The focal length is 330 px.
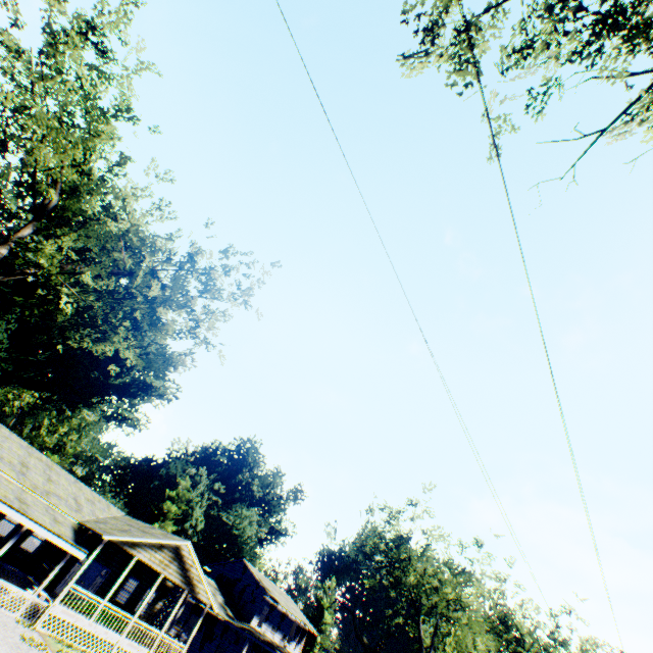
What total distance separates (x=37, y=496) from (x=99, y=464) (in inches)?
2733

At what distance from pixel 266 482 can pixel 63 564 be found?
45689mm

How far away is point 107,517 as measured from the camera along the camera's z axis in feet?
84.8

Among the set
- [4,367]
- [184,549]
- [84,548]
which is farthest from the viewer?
[4,367]

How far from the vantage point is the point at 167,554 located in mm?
22766

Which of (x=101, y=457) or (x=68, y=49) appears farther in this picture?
(x=101, y=457)

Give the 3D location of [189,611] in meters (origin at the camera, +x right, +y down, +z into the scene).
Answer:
(-12.75, 26.50, 30.34)

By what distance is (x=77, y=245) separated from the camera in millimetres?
42500

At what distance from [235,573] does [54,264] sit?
43.0 m

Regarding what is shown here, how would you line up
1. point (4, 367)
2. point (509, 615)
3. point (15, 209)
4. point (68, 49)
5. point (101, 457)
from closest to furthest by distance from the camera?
1. point (68, 49)
2. point (15, 209)
3. point (4, 367)
4. point (509, 615)
5. point (101, 457)

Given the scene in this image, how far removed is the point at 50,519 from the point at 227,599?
2598 cm

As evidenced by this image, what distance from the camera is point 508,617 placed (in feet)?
164

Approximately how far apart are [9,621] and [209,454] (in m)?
47.5

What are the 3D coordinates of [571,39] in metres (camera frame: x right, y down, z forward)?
(5.23, -6.12, 6.96)

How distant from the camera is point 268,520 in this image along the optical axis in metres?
55.2

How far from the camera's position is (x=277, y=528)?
55.5 metres

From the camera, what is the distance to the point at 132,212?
55.9 ft

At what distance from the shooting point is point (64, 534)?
750 inches

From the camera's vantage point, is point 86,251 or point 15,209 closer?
point 86,251

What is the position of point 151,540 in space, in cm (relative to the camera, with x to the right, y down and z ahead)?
(-1160, 1417, 2164)

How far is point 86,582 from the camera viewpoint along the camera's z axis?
72.3ft

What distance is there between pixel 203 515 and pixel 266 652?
2213cm

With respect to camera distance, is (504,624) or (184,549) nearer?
(184,549)
